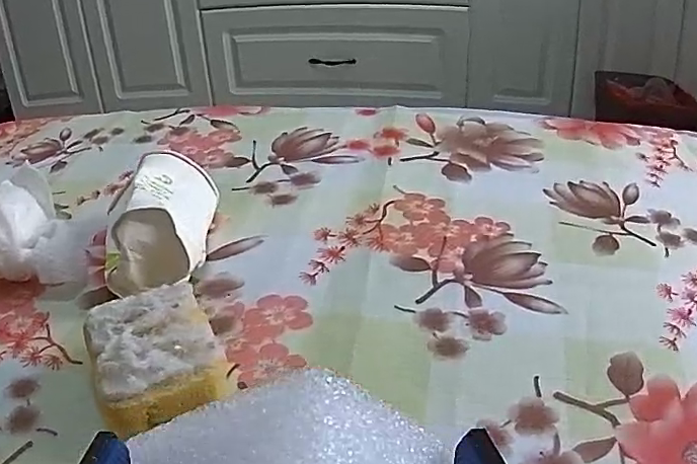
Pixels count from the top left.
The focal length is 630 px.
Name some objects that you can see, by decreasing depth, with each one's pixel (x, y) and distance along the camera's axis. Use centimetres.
- white paper cup: [159, 226], 28.2 cm
- yellow sponge: [154, 357], 22.8 cm

